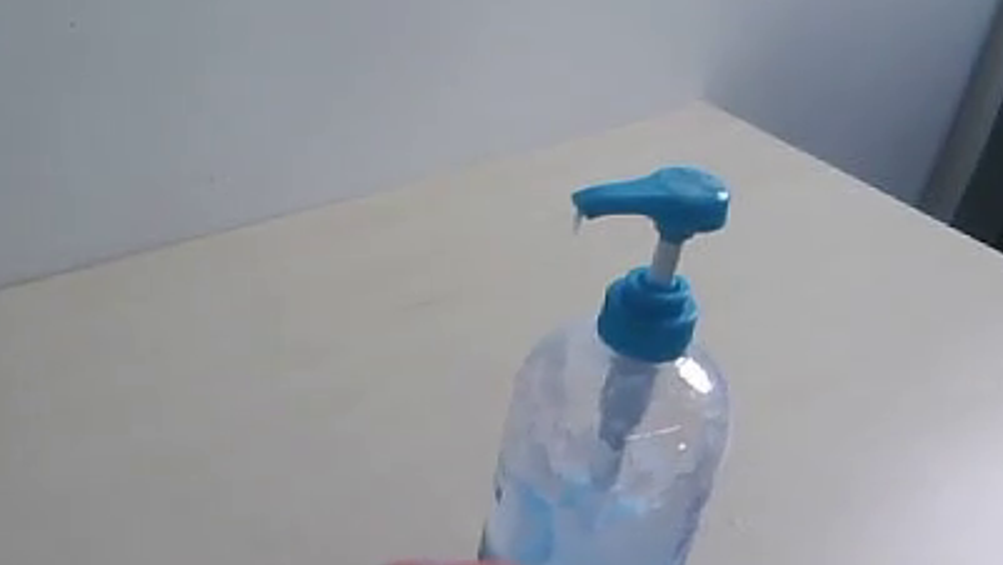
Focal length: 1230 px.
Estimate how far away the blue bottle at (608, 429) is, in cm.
46.3
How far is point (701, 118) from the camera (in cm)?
113.1
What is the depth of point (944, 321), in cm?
88.8
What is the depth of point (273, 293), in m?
0.81
